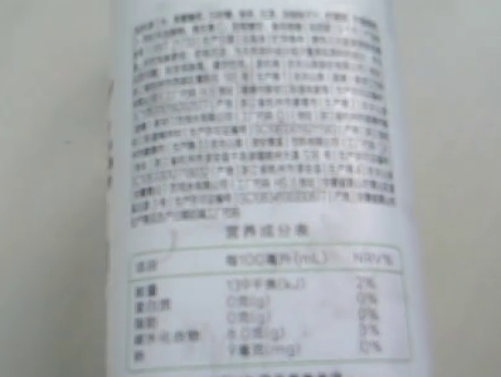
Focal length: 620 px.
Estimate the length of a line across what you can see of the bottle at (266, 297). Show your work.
Physical size: about 5.7 cm
Edges: (108, 297), (422, 297)
Apparent size = 422 - 108 = 314 px
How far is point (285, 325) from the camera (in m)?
0.10
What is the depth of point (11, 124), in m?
0.20
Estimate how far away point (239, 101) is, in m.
0.11
